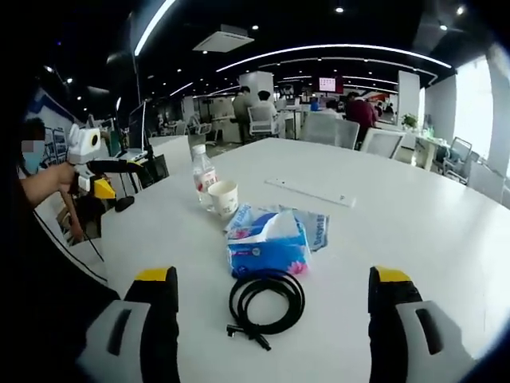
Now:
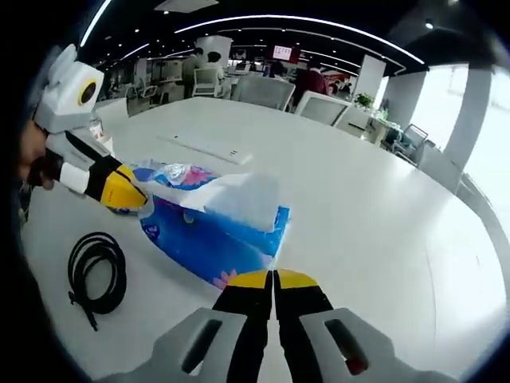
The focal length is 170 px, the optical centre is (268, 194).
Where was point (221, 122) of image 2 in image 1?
[312, 166]
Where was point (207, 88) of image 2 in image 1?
[264, 125]
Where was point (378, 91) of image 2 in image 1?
[419, 106]
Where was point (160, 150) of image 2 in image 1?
[275, 195]
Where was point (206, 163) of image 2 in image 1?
[325, 209]
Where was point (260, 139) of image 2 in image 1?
[352, 182]
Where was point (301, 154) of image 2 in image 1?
[385, 193]
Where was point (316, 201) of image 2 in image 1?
[406, 230]
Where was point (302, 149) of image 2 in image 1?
[384, 188]
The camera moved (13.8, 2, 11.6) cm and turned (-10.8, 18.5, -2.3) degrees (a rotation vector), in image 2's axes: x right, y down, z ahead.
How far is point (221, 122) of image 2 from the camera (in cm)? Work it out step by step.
In image 1: (312, 166)
Lens distortion: too large to triangulate
Depth by eye ≈ 55.4 cm
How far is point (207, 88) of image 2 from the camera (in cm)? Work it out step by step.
In image 1: (264, 125)
Lens distortion: too large to triangulate
Depth by eye ≈ 213.9 cm
